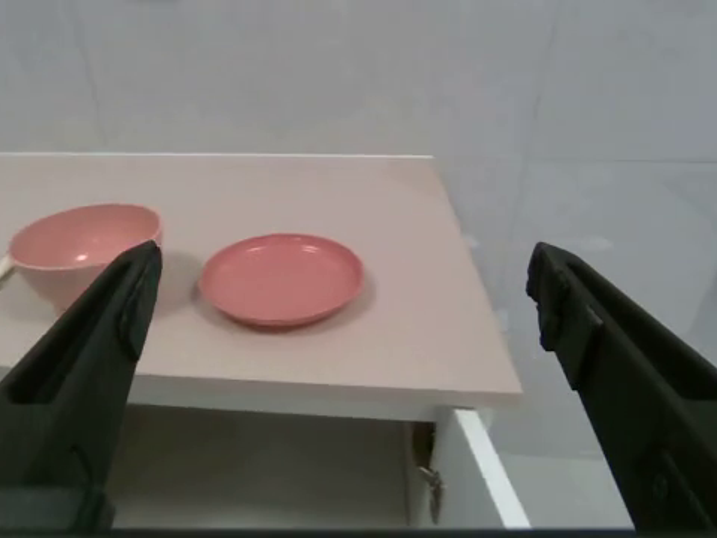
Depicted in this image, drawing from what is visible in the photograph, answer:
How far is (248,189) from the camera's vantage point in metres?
0.740

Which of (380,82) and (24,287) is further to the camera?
(380,82)

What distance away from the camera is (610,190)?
36.12 inches

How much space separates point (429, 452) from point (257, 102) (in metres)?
0.654

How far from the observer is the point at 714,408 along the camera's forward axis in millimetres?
79

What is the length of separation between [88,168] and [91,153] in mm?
86

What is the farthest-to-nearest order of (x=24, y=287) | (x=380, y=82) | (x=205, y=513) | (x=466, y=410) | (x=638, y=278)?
1. (x=638, y=278)
2. (x=380, y=82)
3. (x=205, y=513)
4. (x=24, y=287)
5. (x=466, y=410)

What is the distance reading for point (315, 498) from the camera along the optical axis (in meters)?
0.677

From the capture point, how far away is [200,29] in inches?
31.07

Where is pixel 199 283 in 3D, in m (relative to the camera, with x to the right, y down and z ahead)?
(-0.159, 0.014, 0.473)

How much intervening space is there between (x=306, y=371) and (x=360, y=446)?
395mm

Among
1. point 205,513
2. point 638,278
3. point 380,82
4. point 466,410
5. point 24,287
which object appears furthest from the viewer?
point 638,278

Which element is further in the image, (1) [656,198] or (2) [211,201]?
(1) [656,198]

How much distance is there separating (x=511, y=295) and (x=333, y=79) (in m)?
0.570

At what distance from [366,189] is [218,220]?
225 millimetres

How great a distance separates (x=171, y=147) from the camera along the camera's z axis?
0.906 meters

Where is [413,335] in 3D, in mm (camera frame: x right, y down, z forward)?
(47, 60, 441)

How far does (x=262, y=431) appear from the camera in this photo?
0.760 meters

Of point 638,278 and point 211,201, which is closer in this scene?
point 211,201

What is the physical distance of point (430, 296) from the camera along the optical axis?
491 mm

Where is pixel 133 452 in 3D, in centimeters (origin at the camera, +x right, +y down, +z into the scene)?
(-34.7, 28.3, 71.8)

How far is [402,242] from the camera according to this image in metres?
0.590

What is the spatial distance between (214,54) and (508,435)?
1.057 m
